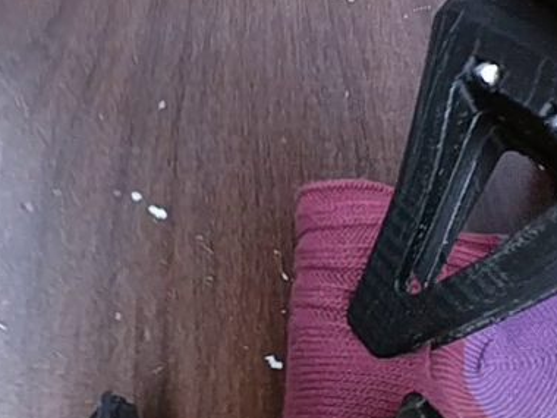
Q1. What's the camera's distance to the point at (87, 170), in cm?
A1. 12.6 cm

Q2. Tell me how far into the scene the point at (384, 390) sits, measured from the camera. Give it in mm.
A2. 105 mm

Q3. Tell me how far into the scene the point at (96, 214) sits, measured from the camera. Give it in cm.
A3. 12.4 cm

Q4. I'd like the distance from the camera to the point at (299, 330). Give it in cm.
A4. 11.9 cm

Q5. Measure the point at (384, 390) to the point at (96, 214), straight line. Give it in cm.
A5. 8.3 cm

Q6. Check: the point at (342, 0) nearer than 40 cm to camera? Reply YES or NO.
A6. YES

